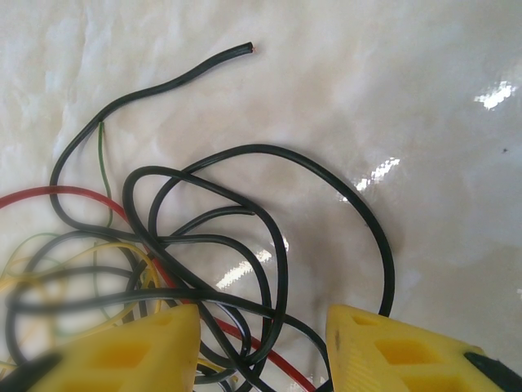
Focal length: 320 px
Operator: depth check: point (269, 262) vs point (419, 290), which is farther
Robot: Point (269, 262) lies farther out.
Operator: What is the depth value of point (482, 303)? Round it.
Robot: Close to 9 centimeters.
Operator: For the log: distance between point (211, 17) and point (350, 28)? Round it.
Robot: My estimate is 5 centimeters.
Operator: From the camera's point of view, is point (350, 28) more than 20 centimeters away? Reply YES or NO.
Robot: NO
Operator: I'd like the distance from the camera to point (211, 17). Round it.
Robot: It's about 12 centimeters away.
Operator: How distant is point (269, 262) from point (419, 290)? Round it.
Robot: Best guess: 5 centimeters.
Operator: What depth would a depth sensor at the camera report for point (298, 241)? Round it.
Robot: I'd estimate 12 centimeters.
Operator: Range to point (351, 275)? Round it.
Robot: About 11 centimeters.
